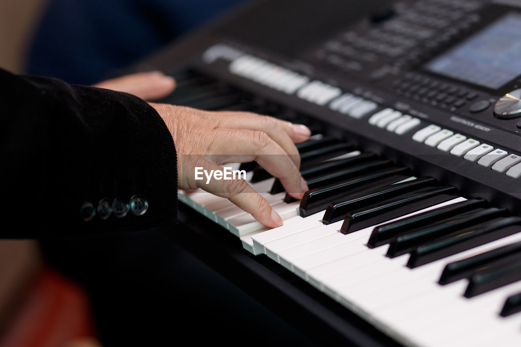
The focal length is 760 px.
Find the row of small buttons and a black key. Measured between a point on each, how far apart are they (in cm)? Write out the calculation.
Row of small buttons: pixel (114, 208), depth ~ 48.1 cm
Black key: pixel (441, 230), depth ~ 44.5 cm
Difference in the image plane ~ 19.9 cm
Depth difference = 48.1 - 44.5 = 3.6 cm
Total distance = sqrt(difference in the image plane**2 + depth difference**2) = sqrt(19.9**2 + 3.6**2) = 20.2 cm
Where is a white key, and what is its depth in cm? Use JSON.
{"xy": [287, 229], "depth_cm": 47.7}
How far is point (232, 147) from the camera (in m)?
0.51
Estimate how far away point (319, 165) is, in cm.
54.1
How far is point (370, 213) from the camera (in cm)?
47.0
